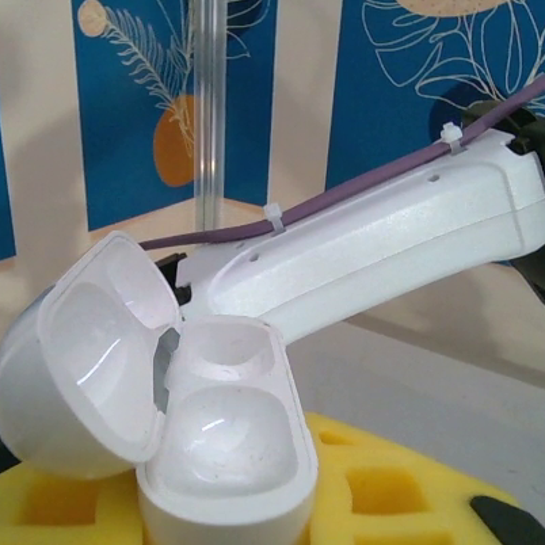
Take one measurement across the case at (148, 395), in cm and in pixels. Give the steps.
True size ≈ 3.8 cm
Endpoints: (34, 304), (306, 521)
Size in pixels = sqrt((306 - 34)^2 + (521 - 304)^2) = 348 px
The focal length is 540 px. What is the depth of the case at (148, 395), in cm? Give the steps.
Distance from the camera = focal length * true size / size in pixels = 540 * 3.8 / 348 = 5.9 cm
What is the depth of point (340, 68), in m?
0.800
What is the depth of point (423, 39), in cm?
71.7
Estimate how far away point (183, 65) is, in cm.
89.9
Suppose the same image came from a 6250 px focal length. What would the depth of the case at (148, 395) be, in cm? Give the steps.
Distance from the camera = focal length * true size / size in pixels = 6250 * 3.8 / 348 = 68.2 cm
